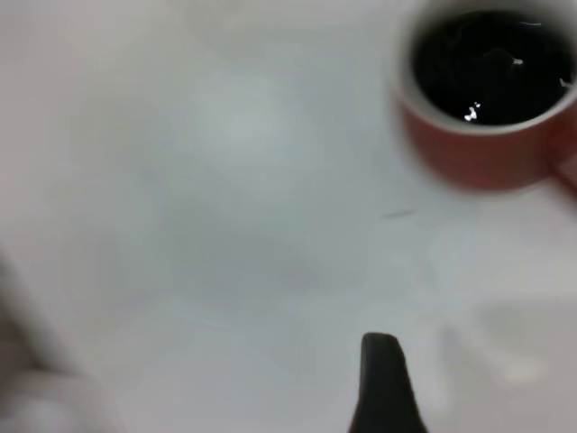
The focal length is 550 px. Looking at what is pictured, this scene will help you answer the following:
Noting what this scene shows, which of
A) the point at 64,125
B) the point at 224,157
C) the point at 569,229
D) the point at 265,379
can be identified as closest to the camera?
the point at 569,229

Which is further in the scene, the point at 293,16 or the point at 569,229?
the point at 293,16

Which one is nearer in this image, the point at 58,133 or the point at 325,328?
the point at 325,328

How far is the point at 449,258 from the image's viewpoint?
1.064ft

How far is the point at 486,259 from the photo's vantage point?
0.319 meters

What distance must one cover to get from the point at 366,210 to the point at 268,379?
122 mm

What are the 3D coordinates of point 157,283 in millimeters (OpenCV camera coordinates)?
(-86, 43, 375)

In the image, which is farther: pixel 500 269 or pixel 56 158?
pixel 56 158

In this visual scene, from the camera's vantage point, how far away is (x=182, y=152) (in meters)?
0.391

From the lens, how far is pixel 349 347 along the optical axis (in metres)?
0.332

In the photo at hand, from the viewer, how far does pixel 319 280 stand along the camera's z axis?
34.4 cm

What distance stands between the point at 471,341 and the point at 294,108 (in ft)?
0.609

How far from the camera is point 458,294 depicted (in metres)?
0.320

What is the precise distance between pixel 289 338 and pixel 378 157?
0.417 ft

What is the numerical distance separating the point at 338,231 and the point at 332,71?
0.110 meters

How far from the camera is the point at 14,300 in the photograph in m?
0.403

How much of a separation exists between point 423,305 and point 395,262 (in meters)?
0.030

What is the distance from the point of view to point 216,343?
0.356m

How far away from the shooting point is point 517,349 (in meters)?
0.306

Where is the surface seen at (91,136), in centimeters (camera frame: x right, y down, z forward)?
(-14.5, -6.4, 41.6)

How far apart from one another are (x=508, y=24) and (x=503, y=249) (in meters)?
0.132

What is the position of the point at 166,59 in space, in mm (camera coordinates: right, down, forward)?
(-88, -120, 412)

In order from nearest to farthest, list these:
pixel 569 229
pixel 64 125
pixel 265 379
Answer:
pixel 569 229, pixel 265 379, pixel 64 125
